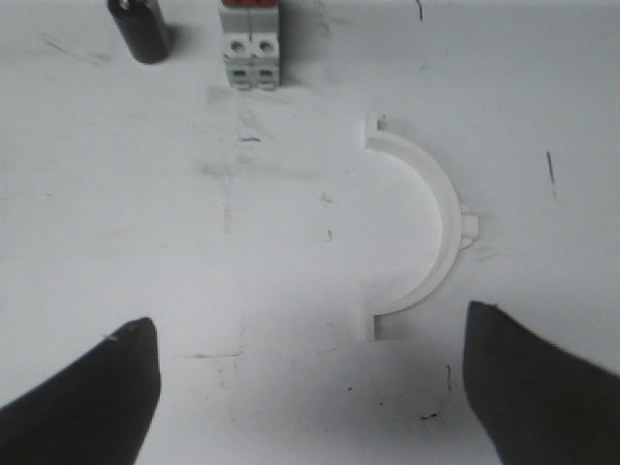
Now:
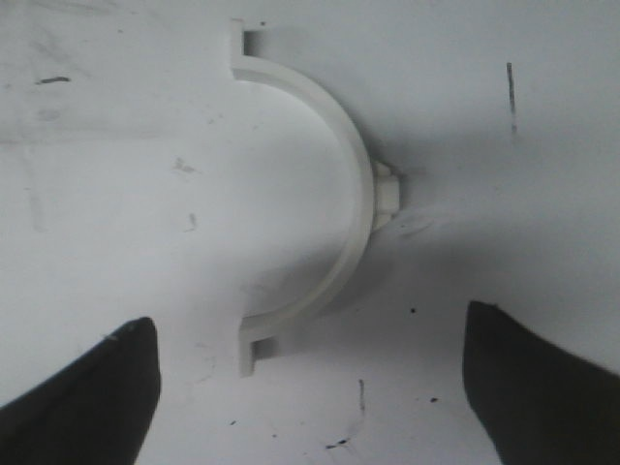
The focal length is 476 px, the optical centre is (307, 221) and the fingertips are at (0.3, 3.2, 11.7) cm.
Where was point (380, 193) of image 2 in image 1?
[466, 223]
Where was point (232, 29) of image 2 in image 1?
[369, 116]
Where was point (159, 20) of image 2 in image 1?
[319, 110]
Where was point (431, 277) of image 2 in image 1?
[500, 292]
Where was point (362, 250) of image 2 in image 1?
[451, 263]
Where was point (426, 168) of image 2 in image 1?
[494, 214]
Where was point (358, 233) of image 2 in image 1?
[448, 252]
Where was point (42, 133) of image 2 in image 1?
[238, 170]
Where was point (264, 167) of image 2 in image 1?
[380, 204]
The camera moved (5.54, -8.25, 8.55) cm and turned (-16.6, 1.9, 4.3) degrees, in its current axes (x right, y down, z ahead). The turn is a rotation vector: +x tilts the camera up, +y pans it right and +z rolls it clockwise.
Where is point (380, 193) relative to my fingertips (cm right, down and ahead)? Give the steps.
Same point in image 1: (466, 223)
Lens distortion: small
With the camera's turn undone = (466, 223) rotated by (16.6, -1.9, -4.3) degrees = (450, 70)
Parallax in y = 70 - 193 = -123 px
Pixels from centre = 70 - 221 = -151 px
Depth = (focal length × move down - pixels from centre × move ahead) / parallax = (476 × (-8.25) - (-151) × 8.55) / (-123) = (-3927 - (-1291.05)) / (-123) = -2635.95 / (-123) = 21.4 cm
Right of the camera = (x - centre x) × depth / focal length = (380 - 307) × 21.4 / 476 = 3.3 cm
Down from the camera = (y - centre y) × depth / focal length = (193 - 221) × 21.4 / 476 = -1.3 cm
From the fingertips = (right, down, depth) - fingertips = (3.3, -1.3, 21.4) - (0.3, 3.2, 11.7) = (3.0, -4.5, 9.7) cm
Is that point where the fingertips would close? no
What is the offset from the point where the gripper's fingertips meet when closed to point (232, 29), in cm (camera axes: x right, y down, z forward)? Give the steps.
Same point in image 1: (369, 116)
Lens distortion: small
With the camera's turn undone = (369, 116) rotated by (16.6, -1.9, -4.3) degrees = (345, -47)
Parallax in x = 345 - 232 = 113 px
Pixels from centre = 345 - 307 = 38 px
Depth = (focal length × move right - pixels from centre × move ahead) / parallax = (476 × 5.54 - 38 × 8.55) / 113 = (2637.04 - 324.9) / 113 = 2312.14 / 113 = 20.5 cm
Right of the camera = (x - centre x) × depth / focal length = (232 - 307) × 20.5 / 476 = -3.2 cm
Down from the camera = (y - centre y) × depth / focal length = (29 - 221) × 20.5 / 476 = -8.3 cm
From the fingertips = (right, down, depth) - fingertips = (-3.2, -8.3, 20.5) - (0.3, 3.2, 11.7) = (-3.5, -11.5, 8.8) cm
Is that point where the fingertips would close? no
